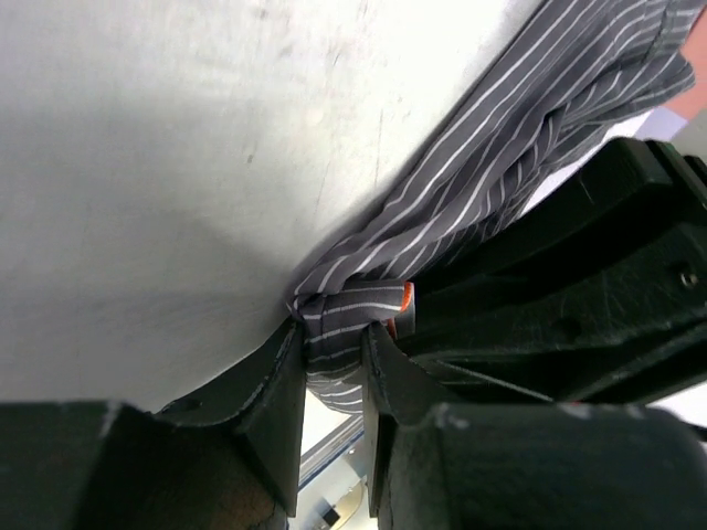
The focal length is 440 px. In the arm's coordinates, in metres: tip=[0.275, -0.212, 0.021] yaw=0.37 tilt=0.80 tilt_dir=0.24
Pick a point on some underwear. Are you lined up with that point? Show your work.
Underwear: pixel (530, 120)
Going straight down, the gripper lands at: (314, 300)
Gap right in the image ≈ 0.091 m
Gap up in the image ≈ 0.035 m
Image right, in the arm's axes = (cos(yaw), sin(yaw)) = (cos(0.37), sin(0.37)) = (0.932, 0.362)
Image up, in the arm's axes = (-sin(yaw), cos(yaw)) = (-0.362, 0.932)
Move = gap right · image right + gap up · image up = 0.091 · (0.932, 0.362) + 0.035 · (-0.362, 0.932) = (0.072, 0.066) m
Goal = tip + move = (0.275, -0.212) + (0.072, 0.066) = (0.347, -0.146) m
Distance to move = √(0.072² + 0.066²) = 0.098 m
Lined up (within 0.02 m)? 0.098 ≥ 0.02, so no
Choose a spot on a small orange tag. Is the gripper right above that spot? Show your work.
Small orange tag: pixel (408, 296)
Going straight down, the gripper lands at: (314, 300)
Gap right in the image ≈ 0.019 m
Gap up in the image ≈ 0.010 m
Image right, in the arm's axes = (cos(yaw), sin(yaw)) = (cos(0.37), sin(0.37)) = (0.932, 0.362)
Image up, in the arm's axes = (-sin(yaw), cos(yaw)) = (-0.362, 0.932)
Move = gap right · image right + gap up · image up = 0.019 · (0.932, 0.362) + 0.010 · (-0.362, 0.932) = (0.014, 0.016) m
Goal = tip + move = (0.275, -0.212) + (0.014, 0.016) = (0.289, -0.196) m
Distance to move = √(0.014² + 0.016²) = 0.021 m
Lined up (within 0.02 m)? 0.021 ≥ 0.02, so no
